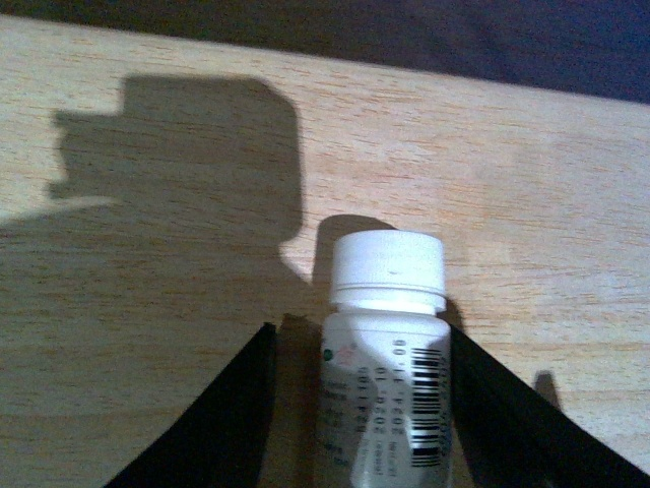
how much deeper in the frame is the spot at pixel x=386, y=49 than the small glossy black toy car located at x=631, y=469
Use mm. Can't see any small glossy black toy car
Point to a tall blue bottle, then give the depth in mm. No tall blue bottle visible
Please report the distance between the lens and the spot at pixel x=633, y=451. Use mm. 119 millimeters
